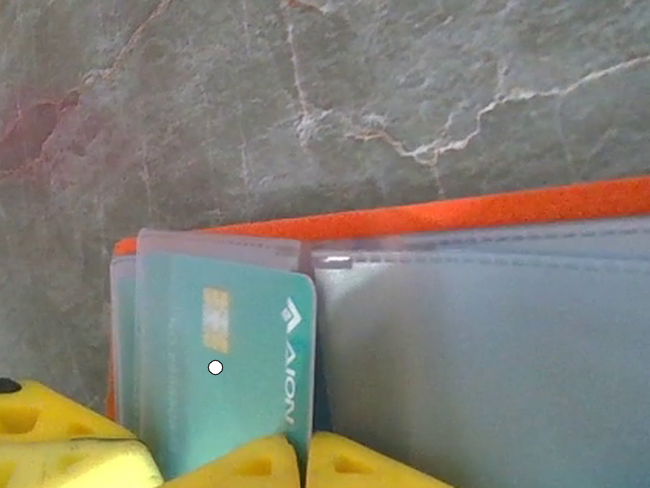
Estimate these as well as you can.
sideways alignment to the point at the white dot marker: 1.6 cm left
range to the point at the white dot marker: 10.7 cm
